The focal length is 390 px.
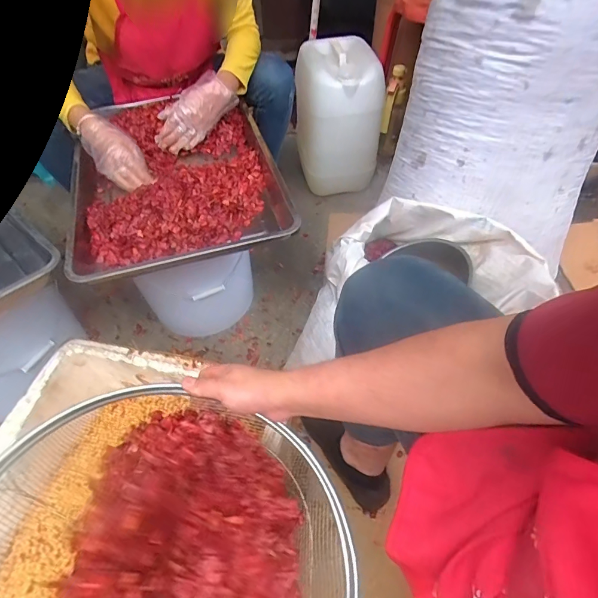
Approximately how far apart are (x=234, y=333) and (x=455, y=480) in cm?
72.2

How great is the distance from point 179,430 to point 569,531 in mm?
389

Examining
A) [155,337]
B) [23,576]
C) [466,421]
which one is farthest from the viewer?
[155,337]

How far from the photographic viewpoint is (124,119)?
35.48 inches

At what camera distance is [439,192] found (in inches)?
39.35

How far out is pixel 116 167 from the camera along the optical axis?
76.5 cm

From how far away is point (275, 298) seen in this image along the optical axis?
113.0cm

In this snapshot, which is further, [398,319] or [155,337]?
[155,337]

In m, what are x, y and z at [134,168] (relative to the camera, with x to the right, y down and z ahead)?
(-0.321, -0.254, 0.767)

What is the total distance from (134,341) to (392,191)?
809 mm

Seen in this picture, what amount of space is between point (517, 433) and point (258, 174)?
0.647 m

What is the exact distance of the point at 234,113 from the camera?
919 mm

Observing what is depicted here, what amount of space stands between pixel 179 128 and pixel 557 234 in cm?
100.7

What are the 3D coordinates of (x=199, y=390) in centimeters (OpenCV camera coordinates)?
(-11.5, 10.5, 45.3)

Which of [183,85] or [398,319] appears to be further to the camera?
[183,85]

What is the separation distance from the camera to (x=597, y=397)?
290 mm

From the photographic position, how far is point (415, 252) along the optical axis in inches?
39.56

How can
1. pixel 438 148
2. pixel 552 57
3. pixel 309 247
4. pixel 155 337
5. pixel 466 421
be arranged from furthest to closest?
pixel 309 247, pixel 155 337, pixel 438 148, pixel 552 57, pixel 466 421

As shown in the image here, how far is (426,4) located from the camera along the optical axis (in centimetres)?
91.7

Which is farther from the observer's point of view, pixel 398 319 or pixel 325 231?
pixel 325 231

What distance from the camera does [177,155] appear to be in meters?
0.870

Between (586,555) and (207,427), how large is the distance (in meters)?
0.374

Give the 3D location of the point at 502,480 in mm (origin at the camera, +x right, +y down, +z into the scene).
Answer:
(201, 179, 387)
